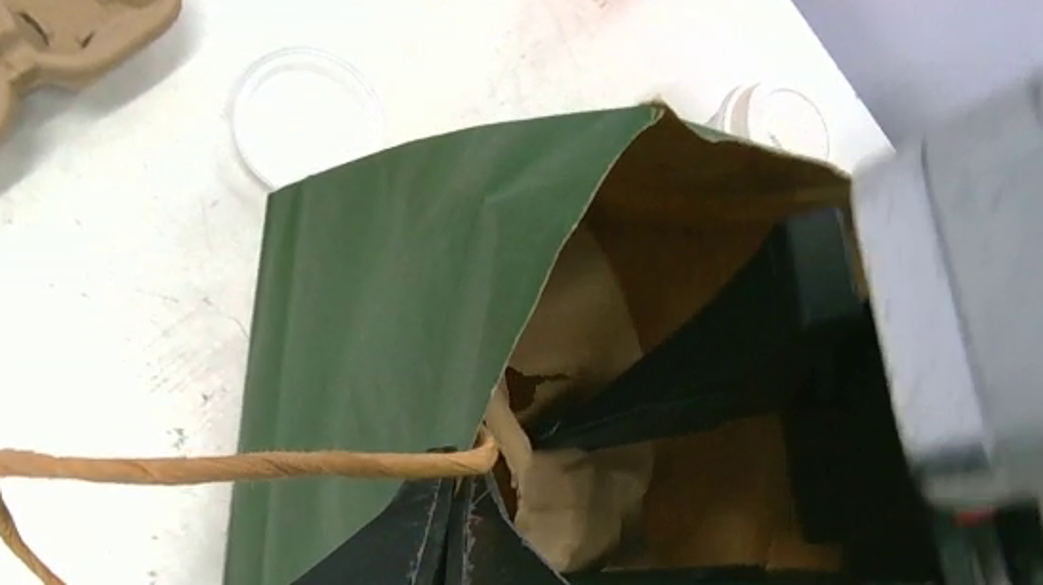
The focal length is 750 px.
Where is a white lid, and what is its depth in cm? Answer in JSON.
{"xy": [306, 113], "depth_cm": 46.5}
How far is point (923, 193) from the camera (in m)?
0.083
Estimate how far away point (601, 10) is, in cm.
57.8
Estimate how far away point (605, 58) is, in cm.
57.3
